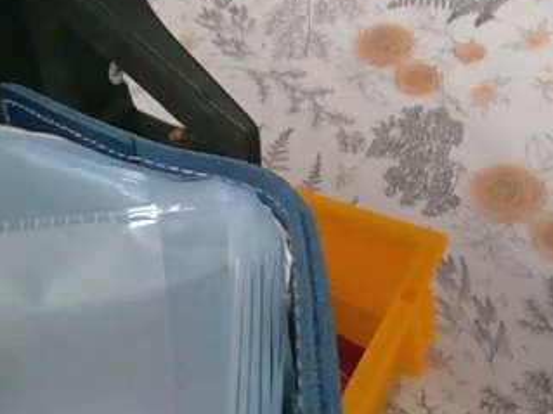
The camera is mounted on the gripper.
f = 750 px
[request] Camera distance of point 243,42, in m? Roughly is fine.
[reply] 0.54 m
[request] Give the depth of point 519,317 relative to the camera. (in m) Roughly is fine.
[reply] 0.38 m
[request] how far away is point 193,307 from the camera in this shot
(in m) Roughly is fine.
[reply] 0.11 m
[request] In this picture, how far from the camera is point 387,115, in m? Roughly is fine.
[reply] 0.47 m
[request] Say the depth of point 205,210. (in m) Roughly is fine.
[reply] 0.11 m
[request] What's the distance to point 508,215 from the camera position, in m? Roughly is fine.
[reply] 0.41 m
